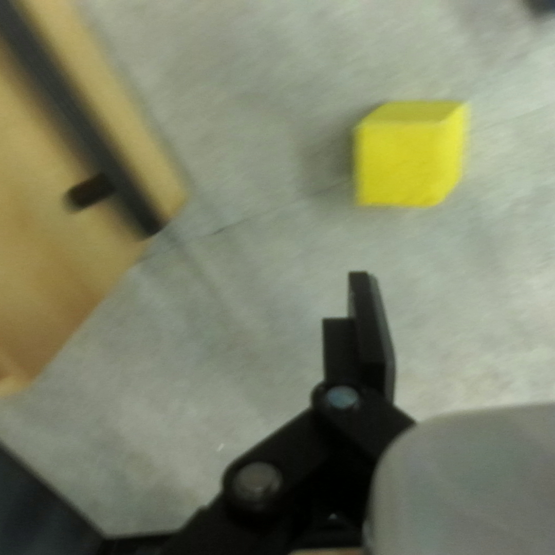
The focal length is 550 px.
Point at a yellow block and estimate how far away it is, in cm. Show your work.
Location: (410, 154)
Edge pixels: (411, 100), (411, 206)
Apparent size = 206 - 100 = 106 px
Physical size ≈ 4.8 cm
Distance = focal length * physical size / apparent size = 550 * 4.8 / 106 = 24.9 cm
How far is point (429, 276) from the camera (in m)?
0.319
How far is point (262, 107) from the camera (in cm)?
27.9
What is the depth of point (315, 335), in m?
0.368
